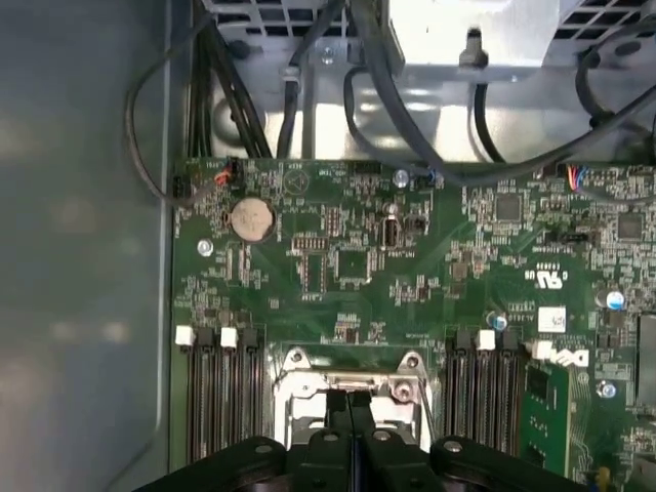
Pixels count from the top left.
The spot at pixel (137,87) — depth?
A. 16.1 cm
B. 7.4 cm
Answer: A
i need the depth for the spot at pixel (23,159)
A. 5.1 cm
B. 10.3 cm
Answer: B
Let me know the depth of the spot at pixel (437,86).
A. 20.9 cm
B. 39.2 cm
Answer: A
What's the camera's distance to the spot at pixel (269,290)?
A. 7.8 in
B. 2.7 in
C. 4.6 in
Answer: A
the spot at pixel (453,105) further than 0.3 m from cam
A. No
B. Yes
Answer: A
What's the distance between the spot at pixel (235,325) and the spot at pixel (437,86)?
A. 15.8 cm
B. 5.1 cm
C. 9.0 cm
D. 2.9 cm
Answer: A
